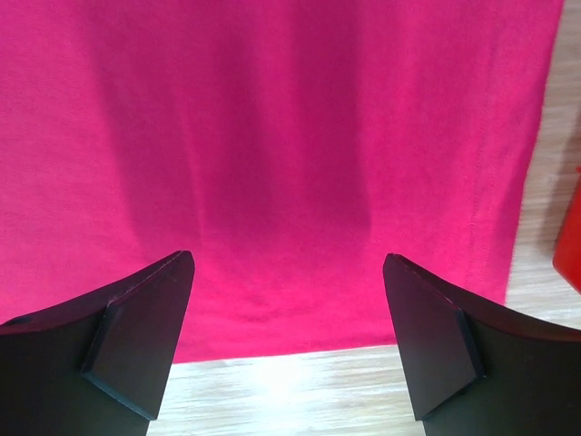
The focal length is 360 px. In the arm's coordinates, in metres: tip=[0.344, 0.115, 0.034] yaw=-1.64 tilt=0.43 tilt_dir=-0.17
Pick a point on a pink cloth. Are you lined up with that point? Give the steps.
Pink cloth: at (291, 141)
Going straight down, the gripper lands at: (284, 236)
Error right in the image ~ 0.004 m
Error up in the image ~ 0.045 m
Image right, in the arm's axes = (cos(yaw), sin(yaw)) = (cos(-1.64), sin(-1.64)) = (-0.069, -0.998)
Image up, in the arm's axes = (-sin(yaw), cos(yaw)) = (0.998, -0.069)
Move = error right * image right + error up * image up = 0.004 * (-0.069, -0.998) + 0.045 * (0.998, -0.069) = (0.045, -0.007) m
Target = tip + move = (0.344, 0.115) + (0.045, -0.007) = (0.389, 0.108) m
Length of the move = sqrt(0.045**2 + (-0.007)**2) = 0.046 m
Lined up (within 0.02 m)? 0.046 >= 0.02, so no
